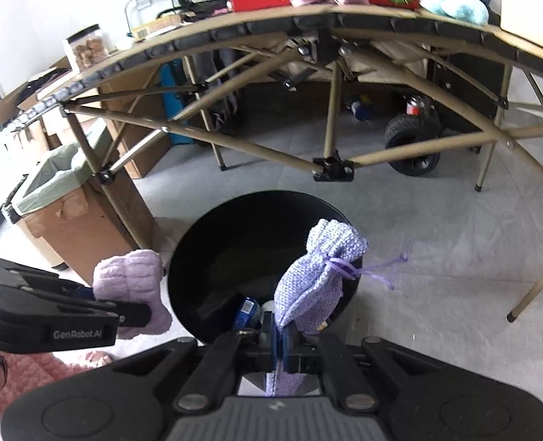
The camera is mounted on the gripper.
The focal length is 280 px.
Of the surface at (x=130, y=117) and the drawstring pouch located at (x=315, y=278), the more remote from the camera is the surface at (x=130, y=117).
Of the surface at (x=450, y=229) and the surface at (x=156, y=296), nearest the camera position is the surface at (x=156, y=296).
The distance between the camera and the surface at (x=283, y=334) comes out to 11 cm.
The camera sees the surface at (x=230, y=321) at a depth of 45 cm.
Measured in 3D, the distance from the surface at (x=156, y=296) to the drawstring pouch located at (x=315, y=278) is 14 cm.
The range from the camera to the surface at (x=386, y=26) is 13 cm.
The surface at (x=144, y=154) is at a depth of 100 cm.
